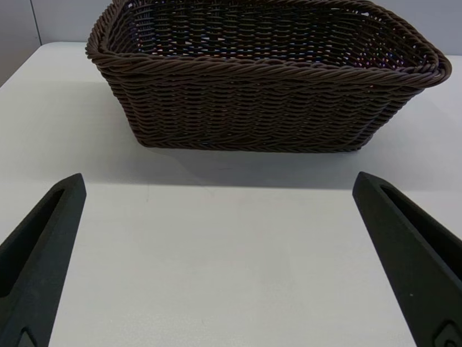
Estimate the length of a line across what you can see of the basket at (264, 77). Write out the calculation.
Physical span ~ 27.1 cm
Edges: (101, 73), (451, 73)
Span in the image = 451 - 101 = 350 px
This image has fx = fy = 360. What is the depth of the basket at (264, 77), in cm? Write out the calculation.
Depth = focal length * physical span / span in the image = 360 * 27.1 / 350 = 27.9 cm
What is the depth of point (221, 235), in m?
0.269
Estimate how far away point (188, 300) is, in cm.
22.8
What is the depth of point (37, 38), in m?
0.583
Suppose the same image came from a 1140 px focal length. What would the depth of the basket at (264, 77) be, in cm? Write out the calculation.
Depth = focal length * physical span / span in the image = 1140 * 27.1 / 350 = 88.3 cm
